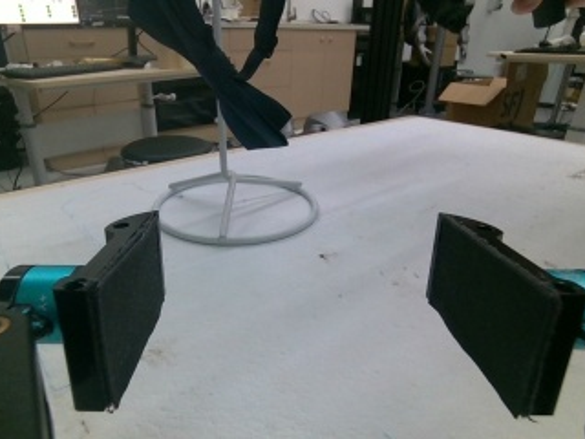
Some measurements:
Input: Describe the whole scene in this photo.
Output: Two black gripper jaws with teal parts reach over a white tabletop toward a light-coloured stand with a round base, which has dark fabric hanging from it. Behind the table is a cluttered room with desks, wooden cabinets, a stool and an open cardboard box.
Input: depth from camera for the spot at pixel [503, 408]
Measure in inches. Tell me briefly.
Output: 6.5 inches, roughly.
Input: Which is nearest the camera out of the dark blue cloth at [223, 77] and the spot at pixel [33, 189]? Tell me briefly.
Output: That's the dark blue cloth at [223, 77].
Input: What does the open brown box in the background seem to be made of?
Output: Cardboard
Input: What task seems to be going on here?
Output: Probably handling fabric on a stand
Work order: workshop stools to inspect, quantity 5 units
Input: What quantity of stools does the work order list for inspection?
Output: 5 units
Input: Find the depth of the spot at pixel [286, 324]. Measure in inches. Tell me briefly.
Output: I'd estimate 8.0 inches.
